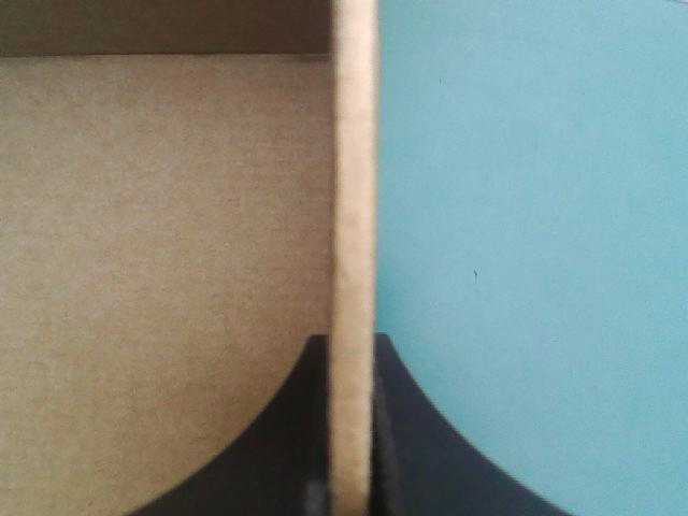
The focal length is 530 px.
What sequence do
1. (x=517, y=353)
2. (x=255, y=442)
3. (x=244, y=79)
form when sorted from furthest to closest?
(x=517, y=353) → (x=244, y=79) → (x=255, y=442)

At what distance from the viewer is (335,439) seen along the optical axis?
0.068 meters

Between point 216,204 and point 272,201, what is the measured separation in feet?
0.056

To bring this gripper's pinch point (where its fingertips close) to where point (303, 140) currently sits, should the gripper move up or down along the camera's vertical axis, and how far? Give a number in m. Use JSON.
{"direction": "up", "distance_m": 0.060}

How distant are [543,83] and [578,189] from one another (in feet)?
0.240

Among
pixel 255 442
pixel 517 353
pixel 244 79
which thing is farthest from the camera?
pixel 517 353

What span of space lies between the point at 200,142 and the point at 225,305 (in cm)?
5.0

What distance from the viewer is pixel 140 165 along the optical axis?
0.163 m

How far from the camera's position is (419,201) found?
1.107 ft

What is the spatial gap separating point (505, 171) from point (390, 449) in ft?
0.949

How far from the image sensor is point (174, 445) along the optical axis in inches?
6.36

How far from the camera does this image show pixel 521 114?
1.128 feet

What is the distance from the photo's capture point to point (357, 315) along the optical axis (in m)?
0.069

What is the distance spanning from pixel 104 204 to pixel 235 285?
0.154 feet

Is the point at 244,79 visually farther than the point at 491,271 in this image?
No

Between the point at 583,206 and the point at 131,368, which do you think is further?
the point at 583,206

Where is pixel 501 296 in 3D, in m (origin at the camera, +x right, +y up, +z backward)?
(0.095, -0.038, -0.319)

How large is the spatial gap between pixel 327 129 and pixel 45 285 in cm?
9.8

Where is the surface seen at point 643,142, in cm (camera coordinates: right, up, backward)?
(18.8, 5.7, -33.6)

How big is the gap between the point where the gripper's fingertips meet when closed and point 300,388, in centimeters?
3.1

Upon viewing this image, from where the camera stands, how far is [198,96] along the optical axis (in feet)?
0.530

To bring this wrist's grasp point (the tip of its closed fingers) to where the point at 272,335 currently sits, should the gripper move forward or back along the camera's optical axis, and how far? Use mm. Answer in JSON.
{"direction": "forward", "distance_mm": 41}

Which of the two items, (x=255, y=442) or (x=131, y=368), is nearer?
(x=255, y=442)

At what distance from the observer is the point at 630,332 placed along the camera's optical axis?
30.8cm

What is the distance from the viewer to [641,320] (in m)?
0.309

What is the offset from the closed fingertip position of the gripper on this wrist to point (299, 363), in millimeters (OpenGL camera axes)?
(-10, 7, 21)

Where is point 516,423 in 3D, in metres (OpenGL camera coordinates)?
(0.097, -0.107, -0.300)
